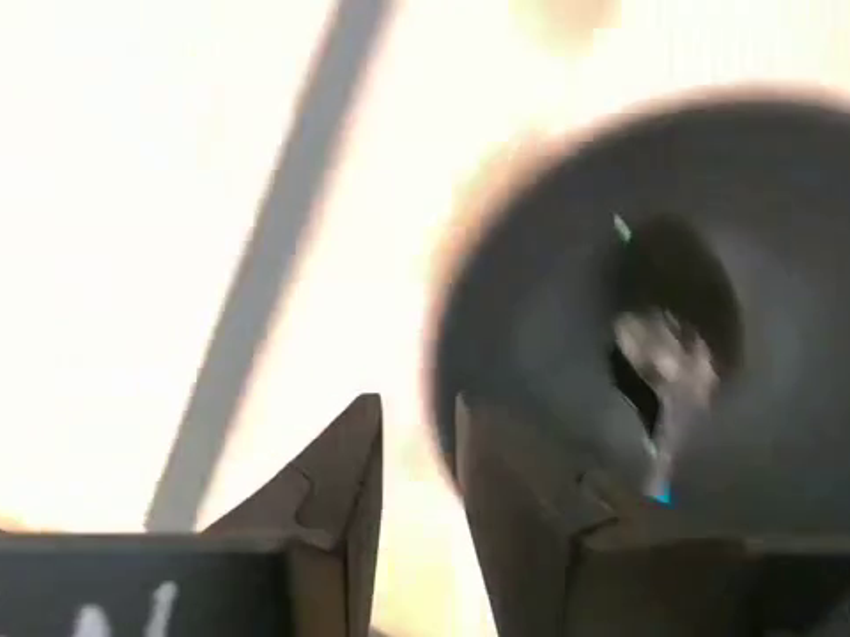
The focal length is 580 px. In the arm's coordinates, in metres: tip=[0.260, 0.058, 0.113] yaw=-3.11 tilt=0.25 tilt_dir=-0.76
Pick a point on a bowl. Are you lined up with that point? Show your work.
Bowl: pixel (721, 301)
Spot straight below the gripper: (442, 359)
Gap right in the picture: about 0.089 m
Gap up in the picture: about 0.012 m
Picture right, in the arm's axes = (cos(yaw), sin(yaw)) = (cos(-3.11), sin(-3.11)) = (-1.000, -0.032)
Picture up, in the arm's axes = (-sin(yaw), cos(yaw)) = (0.032, -1.000)
Move = gap right * picture right + gap up * picture up = 0.089 * (-1.000, -0.032) + 0.012 * (0.032, -1.000) = (-0.089, -0.015) m
New position = tip + move = (0.260, 0.058) + (-0.089, -0.015) = (0.171, 0.043) m
Distance to move = sqrt((-0.089)^2 + (-0.015)^2) = 0.090 m
Lined up (within 0.02 m)? 0.090 >= 0.02, so no
